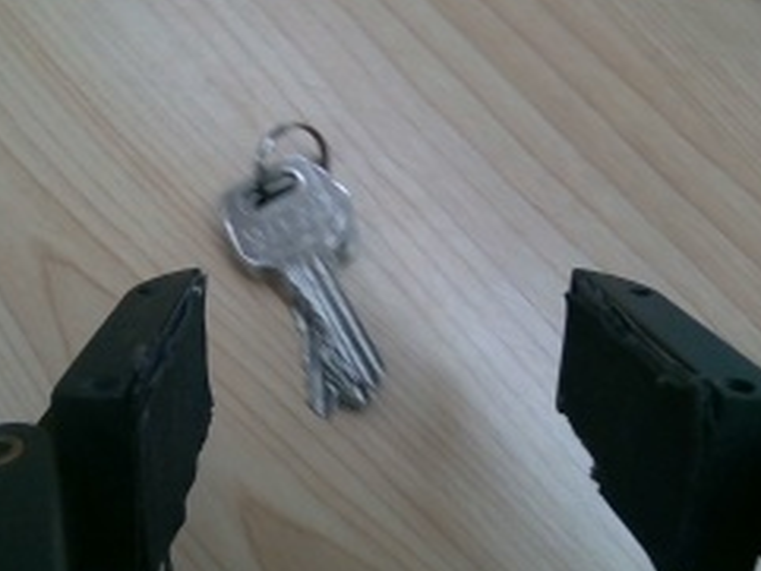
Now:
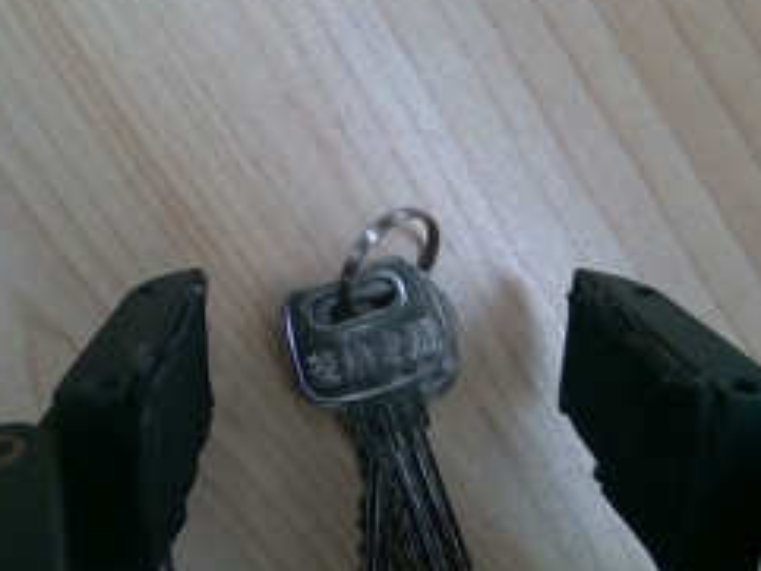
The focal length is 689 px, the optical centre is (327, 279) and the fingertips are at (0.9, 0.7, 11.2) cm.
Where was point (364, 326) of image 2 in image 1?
[278, 206]
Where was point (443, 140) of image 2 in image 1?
[320, 85]
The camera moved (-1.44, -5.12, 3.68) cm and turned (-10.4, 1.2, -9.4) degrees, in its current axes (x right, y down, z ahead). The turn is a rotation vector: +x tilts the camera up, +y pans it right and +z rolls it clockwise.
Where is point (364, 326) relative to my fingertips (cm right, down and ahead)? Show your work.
Same point in image 1: (278, 206)
Lens distortion: small
Corrected for the turn = (278, 206) rotated by (10.4, -1.2, 9.4) degrees = (285, 67)
Disparity in y = 67 − 326 = -259 px
Pixels from centre = 67 − 279 = -212 px
Depth = (focal length × move down − pixels from centre × move ahead) ÷ disparity = (689 × (-5.12) − (-212) × 3.68) ÷ (-259) = (-3527.68 − (-780.16)) ÷ (-259) = -2747.52 ÷ (-259) = 10.6 cm
Right of the camera = (x − centre x) × depth ÷ focal length = (364 − 327) × 10.6 ÷ 689 = 0.6 cm
Down from the camera = (y − centre y) × depth ÷ focal length = (326 − 279) × 10.6 ÷ 689 = 0.7 cm
Offset = (right, down, depth) − fingertips = (0.6, 0.7, 10.6) − (0.9, 0.7, 11.2) = (-0.3, 0.0, -0.6) cm
Between the fingers? yes
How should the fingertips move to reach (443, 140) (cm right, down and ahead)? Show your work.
Same point in image 1: (320, 85)
Lens distortion: small
Corrected for the turn = (320, 85) rotated by (10.4, -1.2, 9.4) degrees = (349, -58)
Disparity in y = -58 − 140 = -198 px
Pixels from centre = -58 − 279 = -337 px
Depth = (focal length × move down − pixels from centre × move ahead) ÷ disparity = (689 × (-5.12) − (-337) × 3.68) ÷ (-198) = (-3527.68 − (-1240.16)) ÷ (-198) = -2287.52 ÷ (-198) = 11.6 cm
Right of the camera = (x − centre x) × depth ÷ focal length = (443 − 327) × 11.6 ÷ 689 = 2.0 cm
Down from the camera = (y − centre y) × depth ÷ focal length = (140 − 279) × 11.6 ÷ 689 = -2.3 cm
Offset = (right, down, depth) − fingertips = (2.0, -2.3, 11.6) − (0.9, 0.7, 11.2) = (1.1, -3.0, 0.4) cm
Between the fingers? no
